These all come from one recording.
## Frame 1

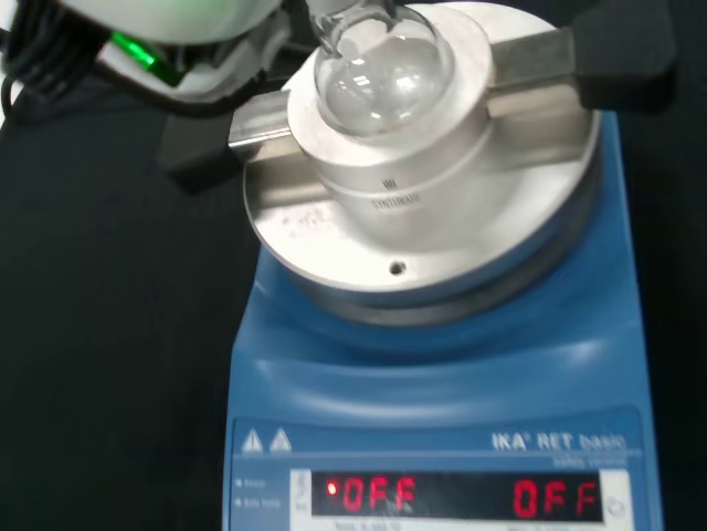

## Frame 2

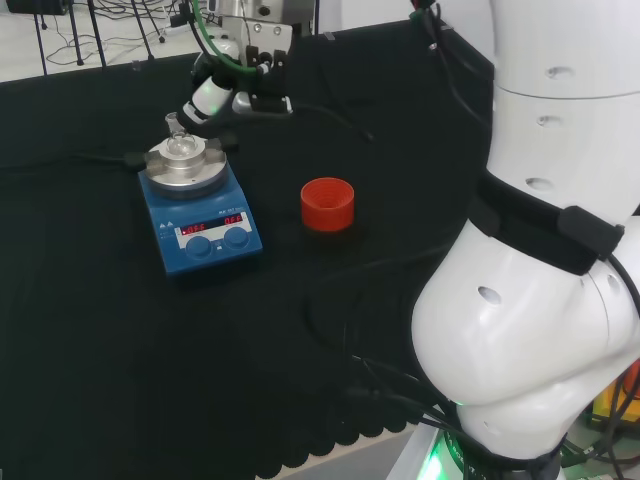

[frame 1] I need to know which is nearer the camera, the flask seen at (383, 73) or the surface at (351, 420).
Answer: The flask seen at (383, 73).
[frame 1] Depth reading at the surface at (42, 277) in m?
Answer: 0.427 metres.
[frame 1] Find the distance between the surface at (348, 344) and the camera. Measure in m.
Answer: 0.278 metres.
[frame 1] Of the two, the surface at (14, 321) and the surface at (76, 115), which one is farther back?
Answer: The surface at (76, 115).
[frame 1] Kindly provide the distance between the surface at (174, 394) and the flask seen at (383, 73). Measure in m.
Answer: 0.214 metres.
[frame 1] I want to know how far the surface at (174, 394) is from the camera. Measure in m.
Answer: 0.353 metres.
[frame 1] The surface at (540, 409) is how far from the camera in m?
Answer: 0.242 metres.
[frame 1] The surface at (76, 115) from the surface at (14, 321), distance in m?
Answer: 0.168 metres.
